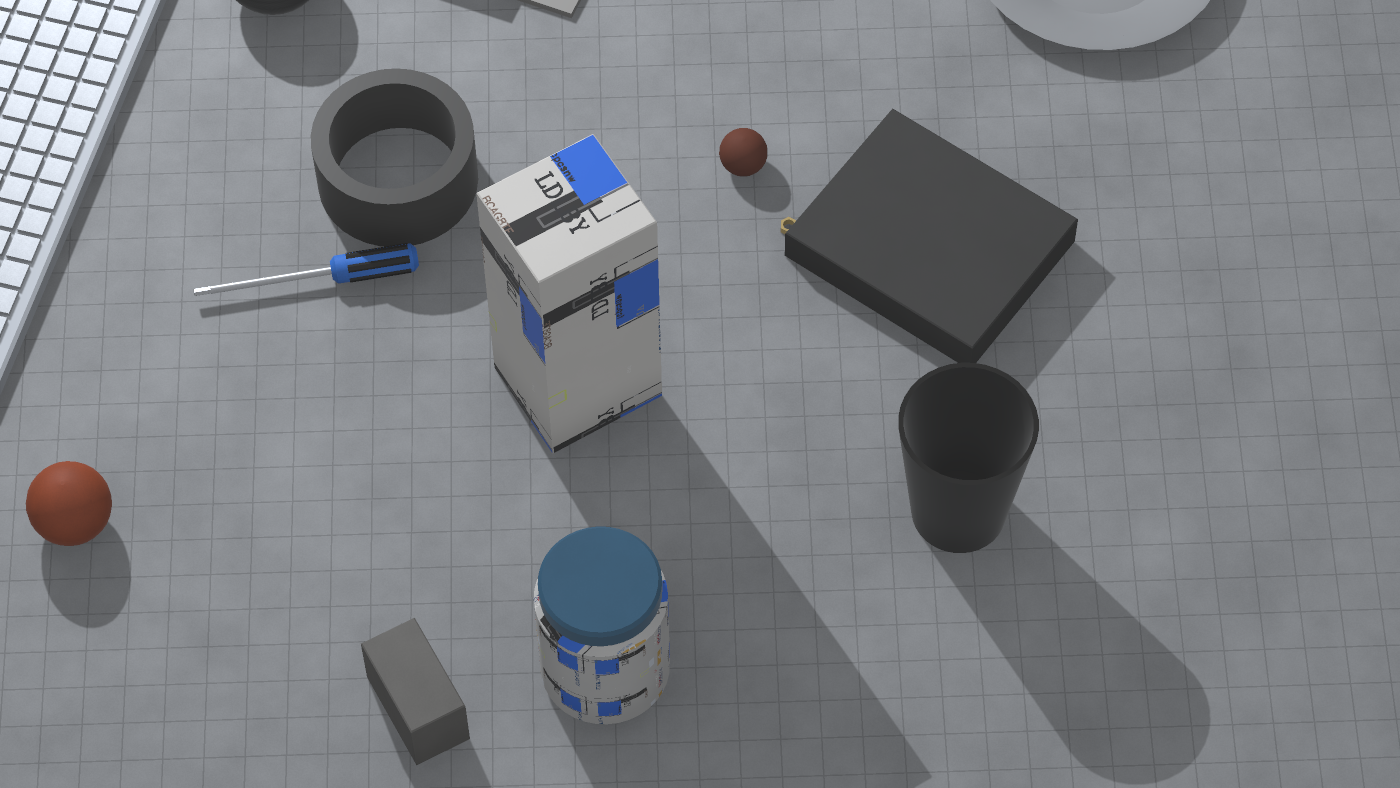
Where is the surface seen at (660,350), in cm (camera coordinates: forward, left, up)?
(218.2, 2.3, 2.5)

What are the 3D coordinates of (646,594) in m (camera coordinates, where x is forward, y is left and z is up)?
(2.038, 0.029, -0.108)

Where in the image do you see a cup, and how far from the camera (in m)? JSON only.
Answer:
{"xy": [965, 444], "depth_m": 2.176}

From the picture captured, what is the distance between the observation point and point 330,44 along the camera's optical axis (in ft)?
7.73

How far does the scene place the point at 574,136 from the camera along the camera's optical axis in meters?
2.32

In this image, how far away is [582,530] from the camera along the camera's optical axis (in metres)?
2.06

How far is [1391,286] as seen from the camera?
7.427 feet

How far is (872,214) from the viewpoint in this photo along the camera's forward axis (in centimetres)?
226.0

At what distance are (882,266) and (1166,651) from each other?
28.9 cm

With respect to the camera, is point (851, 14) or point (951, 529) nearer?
point (951, 529)

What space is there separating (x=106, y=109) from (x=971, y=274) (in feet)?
1.77

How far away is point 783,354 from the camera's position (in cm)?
224.3

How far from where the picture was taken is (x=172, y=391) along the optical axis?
2232mm

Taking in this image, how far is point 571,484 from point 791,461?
0.424 feet

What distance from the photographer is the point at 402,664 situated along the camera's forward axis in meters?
2.09

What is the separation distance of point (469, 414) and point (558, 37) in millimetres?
275

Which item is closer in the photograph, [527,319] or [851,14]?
[527,319]
